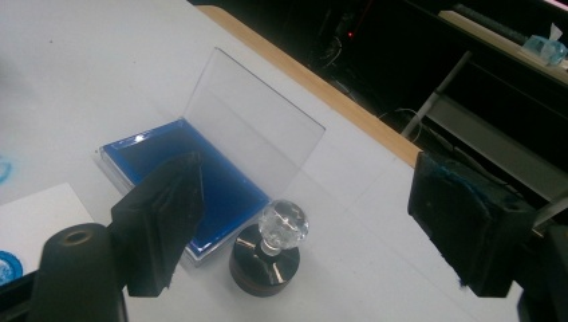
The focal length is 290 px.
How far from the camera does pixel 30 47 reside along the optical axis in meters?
0.335

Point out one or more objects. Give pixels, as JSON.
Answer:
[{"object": "stamp", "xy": [271, 252]}]

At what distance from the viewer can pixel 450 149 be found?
1.632 meters

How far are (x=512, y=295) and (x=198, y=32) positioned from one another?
55.4cm

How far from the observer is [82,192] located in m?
0.235

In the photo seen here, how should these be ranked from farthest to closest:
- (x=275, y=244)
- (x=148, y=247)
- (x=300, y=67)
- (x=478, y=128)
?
(x=478, y=128) → (x=300, y=67) → (x=275, y=244) → (x=148, y=247)

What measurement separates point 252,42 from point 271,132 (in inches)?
14.31

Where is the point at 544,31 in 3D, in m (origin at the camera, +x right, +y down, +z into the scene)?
(0.916, -0.454, 1.018)

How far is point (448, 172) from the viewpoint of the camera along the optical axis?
0.264 feet

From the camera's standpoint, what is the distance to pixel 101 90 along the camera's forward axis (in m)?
0.323

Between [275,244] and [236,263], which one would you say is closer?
[275,244]

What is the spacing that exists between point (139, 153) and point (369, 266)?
0.767ft

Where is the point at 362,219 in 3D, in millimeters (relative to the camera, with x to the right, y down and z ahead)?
(84, 62, 309)

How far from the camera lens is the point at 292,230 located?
0.187 metres

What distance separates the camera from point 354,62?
1.949m

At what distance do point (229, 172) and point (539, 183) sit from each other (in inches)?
66.11

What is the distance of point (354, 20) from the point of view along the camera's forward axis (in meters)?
1.835

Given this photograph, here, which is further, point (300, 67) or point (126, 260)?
point (300, 67)
